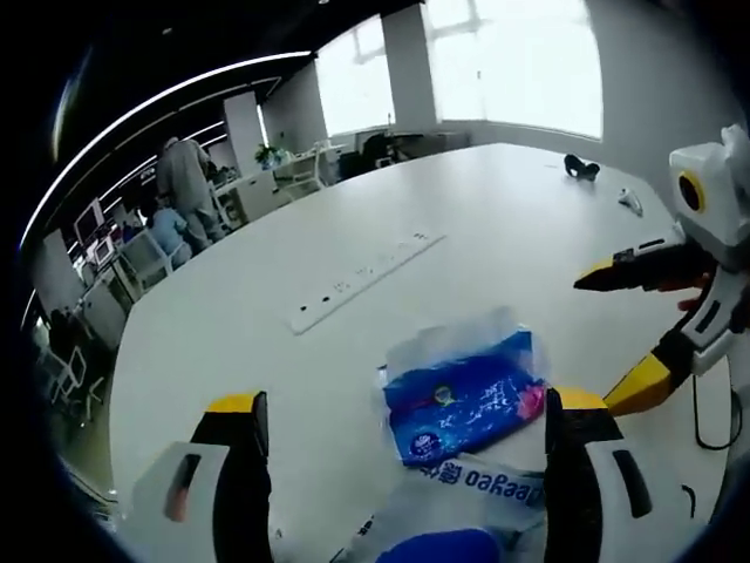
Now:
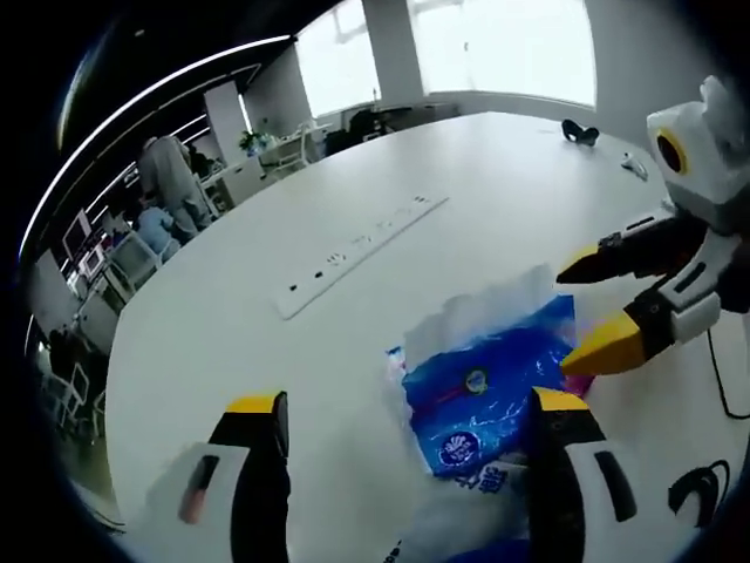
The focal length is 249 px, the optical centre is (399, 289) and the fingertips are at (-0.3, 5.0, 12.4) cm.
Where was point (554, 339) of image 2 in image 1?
[515, 367]
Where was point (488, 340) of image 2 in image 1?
[454, 364]
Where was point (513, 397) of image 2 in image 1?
[473, 409]
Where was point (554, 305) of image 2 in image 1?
[513, 339]
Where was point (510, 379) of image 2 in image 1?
[471, 395]
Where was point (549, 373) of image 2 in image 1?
[507, 393]
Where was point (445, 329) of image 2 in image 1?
[421, 351]
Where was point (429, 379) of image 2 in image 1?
[406, 388]
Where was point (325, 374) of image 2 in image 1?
[324, 381]
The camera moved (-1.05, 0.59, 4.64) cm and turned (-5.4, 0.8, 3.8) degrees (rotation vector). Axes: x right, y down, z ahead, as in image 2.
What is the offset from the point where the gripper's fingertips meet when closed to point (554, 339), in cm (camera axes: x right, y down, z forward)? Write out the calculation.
In image 1: (515, 367)
Lens distortion: too large to triangulate
Depth ≈ 14.6 cm
Right of the camera ≈ 10.8 cm
Down from the camera ≈ 3.5 cm
From the fingertips = (right, down, depth) − fingertips = (10.8, 3.5, 14.6) − (-0.3, 5.0, 12.4) = (11.1, -1.5, 2.2) cm
Would closing now pinch that exact spot? no
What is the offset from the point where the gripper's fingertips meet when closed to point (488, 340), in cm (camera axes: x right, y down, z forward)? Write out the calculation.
In image 1: (454, 364)
Lens distortion: small
Without the rotation = (454, 364) rotated by (5.4, -0.8, -3.8) degrees = (453, 335)
Disparity in x = 453 − 488 = -35 px
Pixels from centre = 453 − 399 = 54 px
Depth = (focal length × move right − pixels from centre × move ahead) ÷ disparity = (249 × (-1.05) − 54 × 4.64) ÷ (-35) = (-261.45 − 250.56) ÷ (-35) = -512.01 ÷ (-35) = 14.6 cm
Right of the camera ≈ 5.5 cm
Down from the camera ≈ 3.2 cm
From the fingertips = (right, down, depth) − fingertips = (5.5, 3.2, 14.6) − (-0.3, 5.0, 12.4) = (5.8, -1.8, 2.2) cm
Would closing now pinch that exact spot? no
